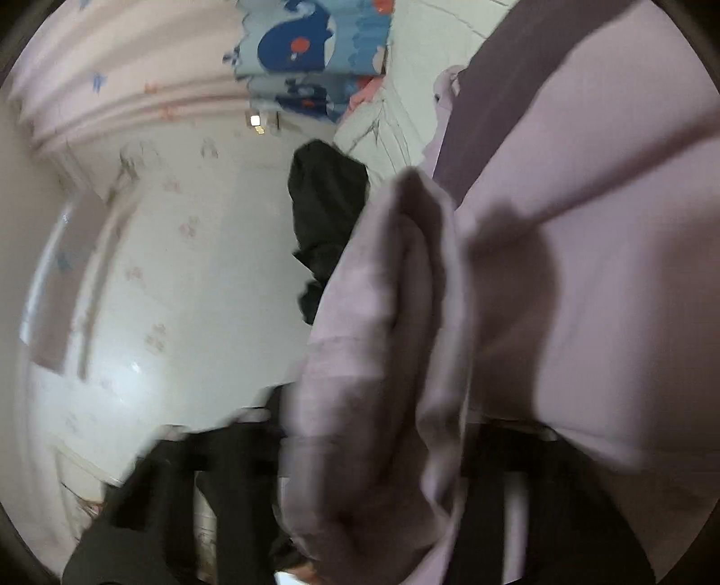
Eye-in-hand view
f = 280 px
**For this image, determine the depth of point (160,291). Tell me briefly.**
Estimated at 99.3 centimetres.

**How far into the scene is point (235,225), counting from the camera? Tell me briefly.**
Looks like 110.3 centimetres.

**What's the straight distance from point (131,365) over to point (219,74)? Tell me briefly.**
Close to 118.5 centimetres.

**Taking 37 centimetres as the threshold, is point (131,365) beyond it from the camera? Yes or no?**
Yes

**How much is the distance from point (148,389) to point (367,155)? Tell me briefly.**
approx 117.6 centimetres

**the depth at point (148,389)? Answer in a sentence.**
That's 85.7 centimetres.

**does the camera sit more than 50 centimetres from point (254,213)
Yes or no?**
Yes

